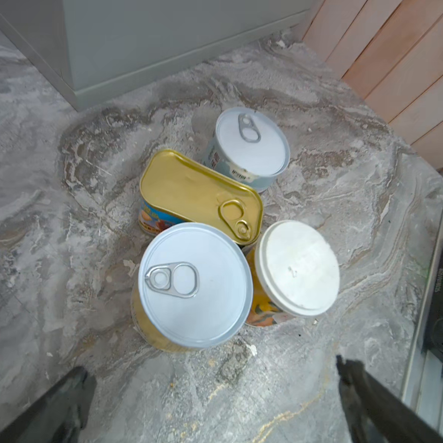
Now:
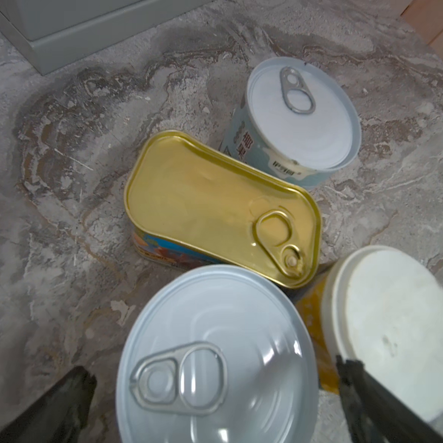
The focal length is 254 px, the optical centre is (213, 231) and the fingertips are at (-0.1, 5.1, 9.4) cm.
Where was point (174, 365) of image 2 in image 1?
[169, 271]
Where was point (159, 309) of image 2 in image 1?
[160, 244]
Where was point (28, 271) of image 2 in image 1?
[69, 236]
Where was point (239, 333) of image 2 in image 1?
[206, 259]
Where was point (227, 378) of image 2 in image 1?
[199, 280]
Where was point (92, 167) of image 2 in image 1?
[111, 173]
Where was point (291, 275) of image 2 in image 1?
[242, 238]
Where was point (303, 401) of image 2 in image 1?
[242, 297]
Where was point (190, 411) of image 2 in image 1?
[178, 295]
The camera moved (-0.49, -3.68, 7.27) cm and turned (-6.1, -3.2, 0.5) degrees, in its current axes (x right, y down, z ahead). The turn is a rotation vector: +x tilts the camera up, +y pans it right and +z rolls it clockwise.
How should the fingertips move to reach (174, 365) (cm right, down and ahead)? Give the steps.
In image 1: (169, 271)
Lens distortion: small
With the camera's turn undone = (169, 271) rotated by (6.1, 3.2, -0.5) degrees = (184, 244)
Disparity in y = 244 - 365 = -121 px
Pixels from centre = 244 - 231 = 13 px
Depth = (focal length * move down - pixels from centre * move ahead) / disparity = (254 * (-3.68) - 13 * 7.27) / (-121) = (-934.72 - 94.51) / (-121) = -1029.23 / (-121) = 8.5 cm
Right of the camera ~ -1.3 cm
Down from the camera ~ 4.2 cm
Offset = (right, down, depth) - fingertips = (-1.3, 4.2, 8.5) - (-0.1, 5.1, 9.4) = (-1.2, -0.9, -0.9) cm
Between the fingers? maybe
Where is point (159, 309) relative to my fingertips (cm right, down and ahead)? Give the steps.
In image 1: (160, 244)
Lens distortion: small
With the camera's turn undone = (160, 244) rotated by (6.1, 3.2, -0.5) degrees = (175, 217)
Disparity in y = 217 - 309 = -92 px
Pixels from centre = 217 - 231 = -14 px
Depth = (focal length * move down - pixels from centre * move ahead) / disparity = (254 * (-3.68) - (-14) * 7.27) / (-92) = (-934.72 - (-101.78)) / (-92) = -832.94 / (-92) = 9.1 cm
Right of the camera ~ -1.9 cm
Down from the camera ~ 2.6 cm
Offset = (right, down, depth) - fingertips = (-1.9, 2.6, 9.1) - (-0.1, 5.1, 9.4) = (-1.8, -2.5, -0.3) cm
Between the fingers? no
